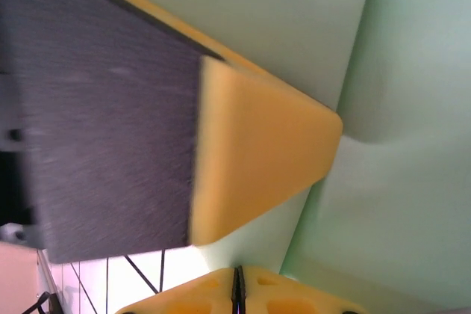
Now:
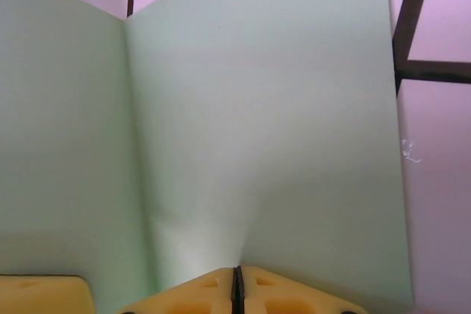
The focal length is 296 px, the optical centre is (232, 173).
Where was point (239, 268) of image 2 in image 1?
on the gripper
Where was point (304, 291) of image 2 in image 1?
on the gripper
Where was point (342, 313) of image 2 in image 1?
on the gripper
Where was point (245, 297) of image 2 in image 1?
on the gripper
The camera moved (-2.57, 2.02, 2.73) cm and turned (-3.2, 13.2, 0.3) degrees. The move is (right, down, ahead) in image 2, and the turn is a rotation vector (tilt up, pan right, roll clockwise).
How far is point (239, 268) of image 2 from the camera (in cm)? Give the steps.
In image 1: it moves with the camera, so can't triangulate
Depth by eye ≈ 8.7 cm
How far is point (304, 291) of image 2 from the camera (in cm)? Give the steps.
In image 1: it moves with the camera, so can't triangulate
Depth by eye ≈ 7.2 cm
